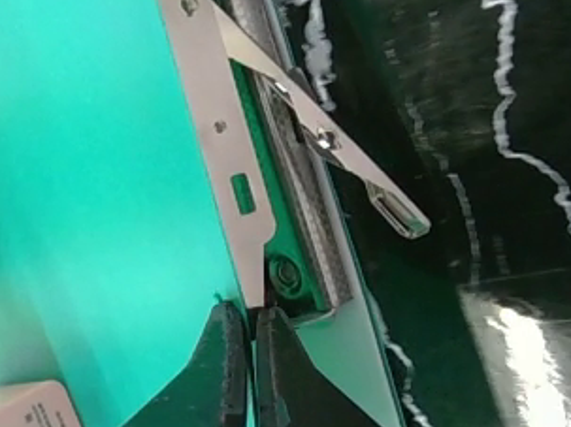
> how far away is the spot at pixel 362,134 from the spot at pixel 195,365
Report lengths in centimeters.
Approx. 7.1 cm
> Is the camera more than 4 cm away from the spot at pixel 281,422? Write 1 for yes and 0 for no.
1
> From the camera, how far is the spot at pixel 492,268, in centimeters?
Approx. 14.6 cm
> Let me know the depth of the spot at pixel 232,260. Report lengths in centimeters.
Approx. 15.4 cm
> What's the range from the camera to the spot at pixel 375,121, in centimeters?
Approx. 15.2 cm
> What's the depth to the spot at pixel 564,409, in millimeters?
Approx. 145 mm
